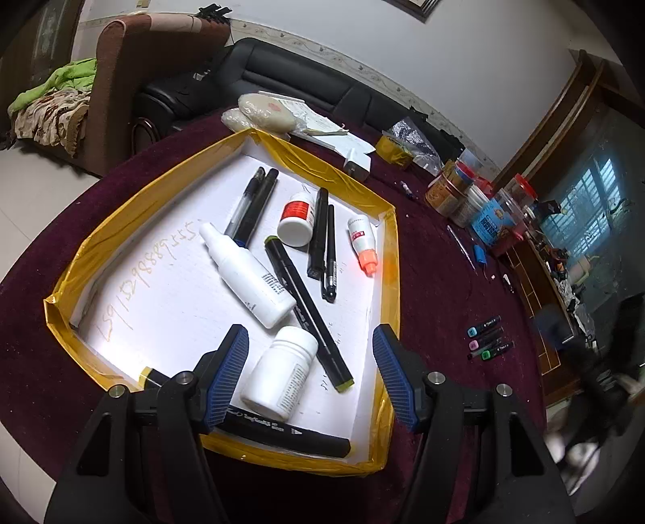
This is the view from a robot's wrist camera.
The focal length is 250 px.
The real width of the spray bottle at (250, 276) is roughly three centimetres.
Relative to the camera, the white pill bottle at (282, 373) sits at a depth of fourteen centimetres.
Straight-line distance, the yellow-rimmed tray at (389, 258) to the white pill bottle at (282, 373): eighteen centimetres.
